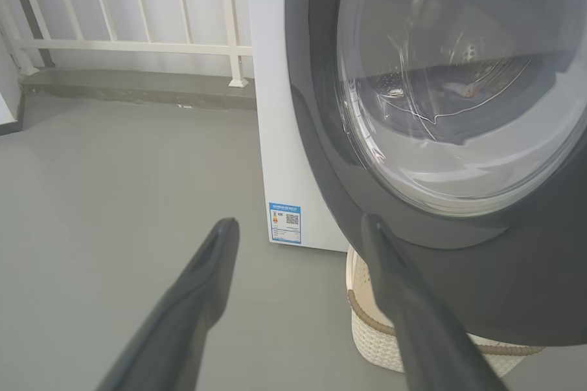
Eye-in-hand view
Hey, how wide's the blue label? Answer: The estimated width of the blue label is 6.7cm.
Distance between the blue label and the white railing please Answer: Between the blue label and the white railing, the distance is 108.7cm.
